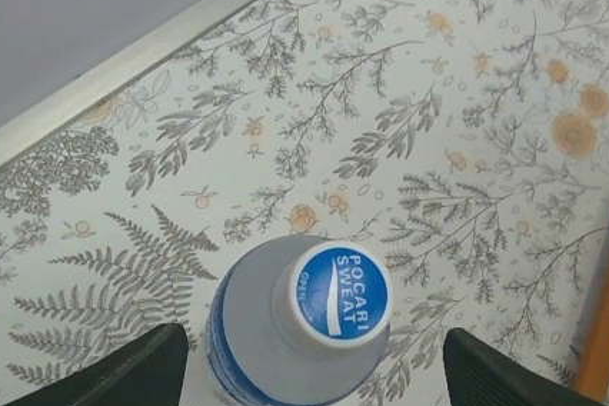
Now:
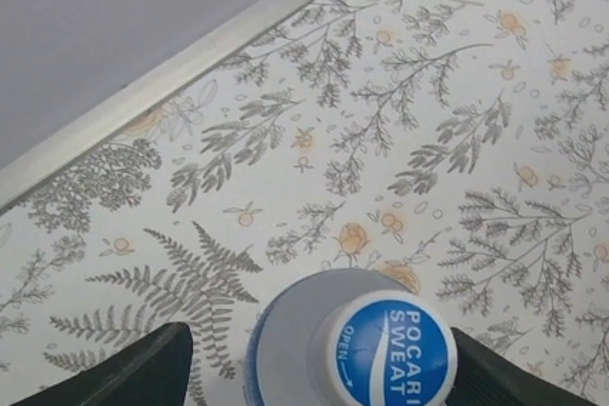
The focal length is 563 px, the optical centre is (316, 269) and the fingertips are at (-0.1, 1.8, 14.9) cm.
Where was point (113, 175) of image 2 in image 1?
[72, 161]
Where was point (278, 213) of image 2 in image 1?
[232, 196]
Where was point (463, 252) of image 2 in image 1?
[403, 229]
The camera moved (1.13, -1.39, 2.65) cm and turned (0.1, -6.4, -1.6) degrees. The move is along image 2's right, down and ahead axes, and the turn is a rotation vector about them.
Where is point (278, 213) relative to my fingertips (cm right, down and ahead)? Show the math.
Same point in image 1: (232, 196)
Lens distortion: small
Without the rotation = (232, 196) rotated by (-0.1, 6.4, 1.6) degrees = (298, 196)
Shift in x = 298 - 278 = 20 px
Pixels from centre = 298 - 316 = -18 px
Depth = (focal length × move right - pixels from centre × move ahead) / shift = (563 × 1.13 - (-18) × 2.65) / 20 = (636.19 - (-47.7)) / 20 = 683.89 / 20 = 34.2 cm
Right of the camera = (x - centre x) × depth / focal length = (278 - 316) × 34.2 / 563 = -2.3 cm
Down from the camera = (y - centre y) × depth / focal length = (213 - 269) × 34.2 / 563 = -3.4 cm
Offset = (right, down, depth) - fingertips = (-2.3, -3.4, 34.2) - (-0.1, 1.8, 14.9) = (-2.2, -5.2, 19.3) cm
Would closing now pinch that exact spot? no
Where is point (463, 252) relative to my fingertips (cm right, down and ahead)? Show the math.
Same point in image 1: (403, 229)
Lens distortion: small
Without the rotation = (403, 229) rotated by (-0.1, 6.4, 1.6) degrees = (470, 232)
Shift in y = 232 - 252 = -20 px
Pixels from centre = 232 - 269 = -37 px
Depth = (focal length × move down - pixels from centre × move ahead) / shift = (563 × (-1.39) - (-37) × 2.65) / (-20) = (-782.57 - (-98.05)) / (-20) = -684.52 / (-20) = 34.2 cm
Right of the camera = (x - centre x) × depth / focal length = (463 - 316) × 34.2 / 563 = 8.9 cm
Down from the camera = (y - centre y) × depth / focal length = (252 - 269) × 34.2 / 563 = -1.0 cm
Offset = (right, down, depth) - fingertips = (8.9, -1.0, 34.2) - (-0.1, 1.8, 14.9) = (9.0, -2.8, 19.3) cm
Would closing now pinch that exact spot? no
